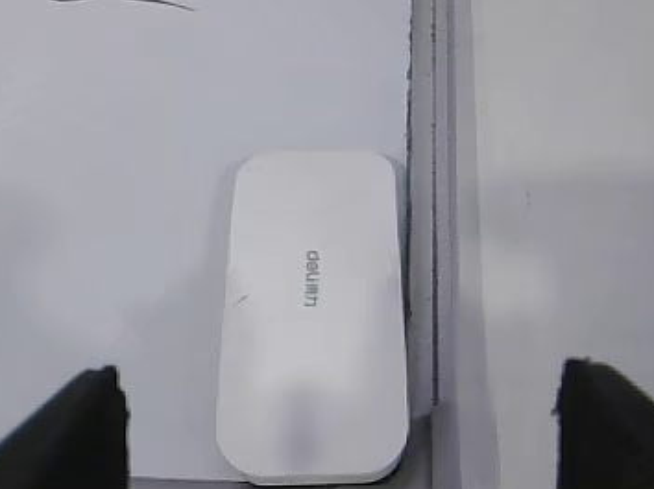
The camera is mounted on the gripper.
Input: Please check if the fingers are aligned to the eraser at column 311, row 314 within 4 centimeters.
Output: nope
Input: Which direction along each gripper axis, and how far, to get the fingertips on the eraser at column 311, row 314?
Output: left by 0.6 centimeters / down by 9.2 centimeters / forward by 18.9 centimeters
